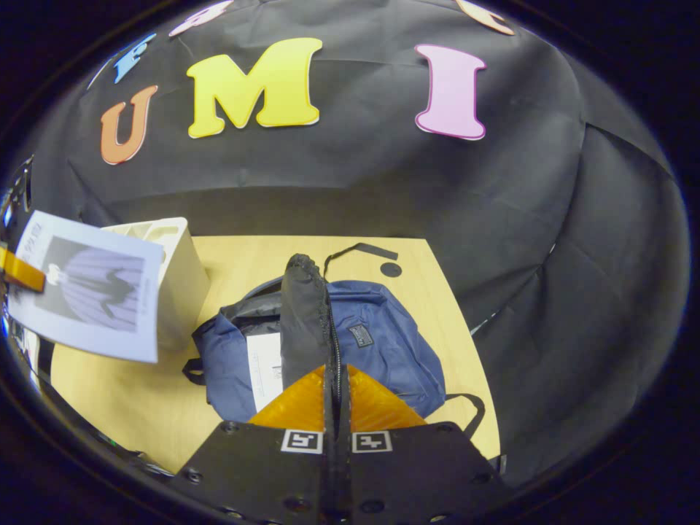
Input: Depth estimate for the wooden table @ (164, 408), please. I need it in inches. Digits only.
Output: 10.6
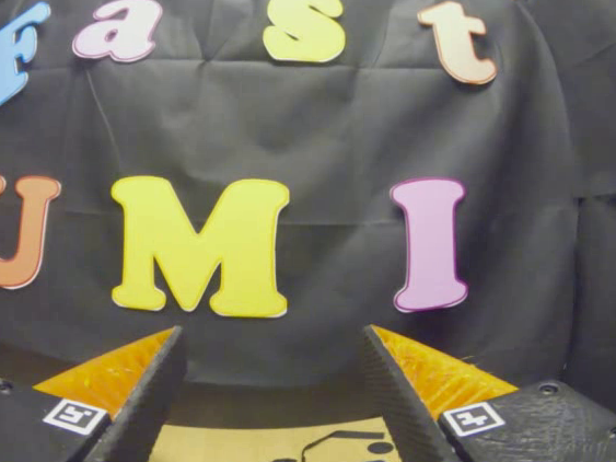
Input: Depth estimate for the table @ (206, 451), please. I need it in inches. Digits only.
Output: 24.9
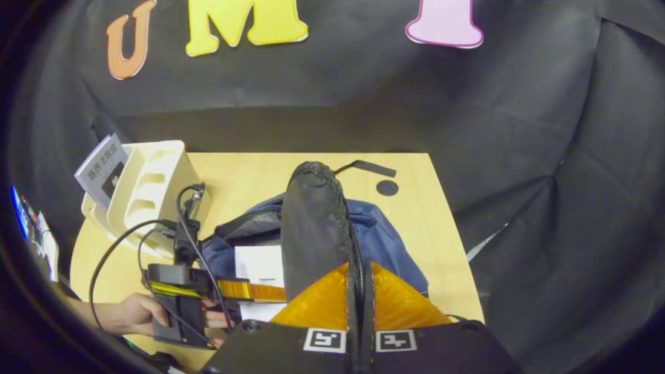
Input: Depth estimate for the schoolbag @ (314, 224), please. I need it in inches. Digits only.
Output: 6.9
